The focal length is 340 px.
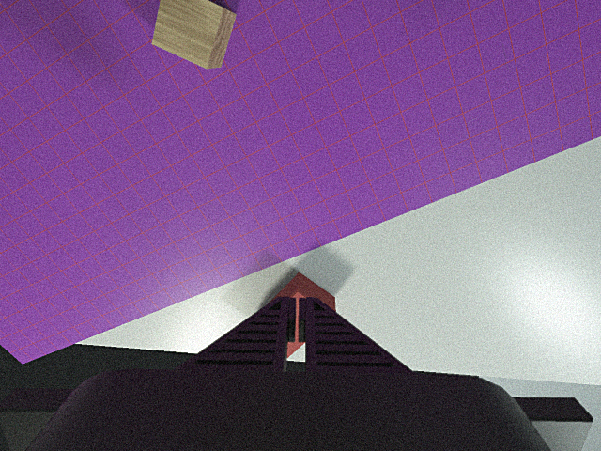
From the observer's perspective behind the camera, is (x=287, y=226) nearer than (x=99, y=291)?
Yes

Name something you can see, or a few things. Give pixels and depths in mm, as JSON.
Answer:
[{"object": "block", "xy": [193, 30], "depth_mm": 133}]

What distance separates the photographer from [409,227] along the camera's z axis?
0.628 feet

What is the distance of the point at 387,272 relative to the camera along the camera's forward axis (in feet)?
0.674

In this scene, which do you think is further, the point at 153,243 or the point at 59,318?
the point at 59,318

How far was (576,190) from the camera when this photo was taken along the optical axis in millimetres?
177

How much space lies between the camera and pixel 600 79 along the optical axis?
15.3 cm

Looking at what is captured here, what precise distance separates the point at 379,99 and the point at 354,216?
6.2cm

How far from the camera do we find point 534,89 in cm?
15.7

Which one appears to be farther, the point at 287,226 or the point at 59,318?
the point at 59,318

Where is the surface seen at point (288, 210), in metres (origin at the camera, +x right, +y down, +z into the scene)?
(-0.007, -0.008, 0.190)

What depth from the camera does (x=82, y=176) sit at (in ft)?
0.613

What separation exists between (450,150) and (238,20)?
117 millimetres

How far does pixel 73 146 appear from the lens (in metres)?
0.180

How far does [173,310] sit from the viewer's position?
22.7cm

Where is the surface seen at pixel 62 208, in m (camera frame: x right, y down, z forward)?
(-0.137, -0.010, 0.196)

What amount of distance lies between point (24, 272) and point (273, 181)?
0.174m

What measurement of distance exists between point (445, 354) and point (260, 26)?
226mm
